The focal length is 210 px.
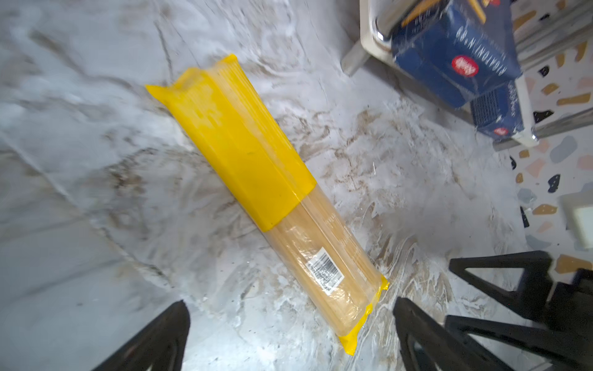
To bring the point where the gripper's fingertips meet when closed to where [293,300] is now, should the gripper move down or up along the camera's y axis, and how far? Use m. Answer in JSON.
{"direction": "down", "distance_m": 0.050}

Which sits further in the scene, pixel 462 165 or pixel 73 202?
pixel 462 165

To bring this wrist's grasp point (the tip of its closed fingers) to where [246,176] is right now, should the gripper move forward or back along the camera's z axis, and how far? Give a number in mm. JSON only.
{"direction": "forward", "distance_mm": 83}

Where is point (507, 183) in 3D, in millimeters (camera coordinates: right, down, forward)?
(497, -23, 481)

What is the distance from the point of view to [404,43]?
231 millimetres

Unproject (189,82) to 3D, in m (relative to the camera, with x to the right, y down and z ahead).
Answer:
(-0.086, -0.086, 0.174)

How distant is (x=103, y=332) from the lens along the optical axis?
143 millimetres

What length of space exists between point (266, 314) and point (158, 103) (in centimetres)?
20.3

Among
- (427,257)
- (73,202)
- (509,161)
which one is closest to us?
(73,202)

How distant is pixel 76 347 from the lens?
0.137 metres

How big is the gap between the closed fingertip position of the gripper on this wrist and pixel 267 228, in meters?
0.094

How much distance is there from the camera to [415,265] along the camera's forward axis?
29.6 cm

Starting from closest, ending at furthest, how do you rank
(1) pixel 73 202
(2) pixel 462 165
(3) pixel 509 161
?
(1) pixel 73 202 → (2) pixel 462 165 → (3) pixel 509 161

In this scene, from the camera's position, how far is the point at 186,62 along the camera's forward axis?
0.200 meters

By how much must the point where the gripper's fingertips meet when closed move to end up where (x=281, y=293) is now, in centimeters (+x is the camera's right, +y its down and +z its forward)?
(-1.1, 4.1, 10.9)

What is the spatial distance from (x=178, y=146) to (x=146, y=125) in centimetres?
2.8

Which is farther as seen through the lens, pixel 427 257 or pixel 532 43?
pixel 532 43

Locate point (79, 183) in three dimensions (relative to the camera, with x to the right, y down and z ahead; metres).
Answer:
(-0.155, -0.007, 0.151)

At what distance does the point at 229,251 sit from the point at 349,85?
0.854ft

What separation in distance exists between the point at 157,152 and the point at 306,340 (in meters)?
0.215

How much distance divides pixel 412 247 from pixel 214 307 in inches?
10.60

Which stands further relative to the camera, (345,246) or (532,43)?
(532,43)

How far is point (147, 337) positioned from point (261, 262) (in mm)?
132

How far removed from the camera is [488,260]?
8.40 inches

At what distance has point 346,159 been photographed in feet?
0.887

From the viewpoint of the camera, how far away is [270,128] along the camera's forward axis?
194 millimetres

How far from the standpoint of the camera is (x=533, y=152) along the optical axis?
53.0cm
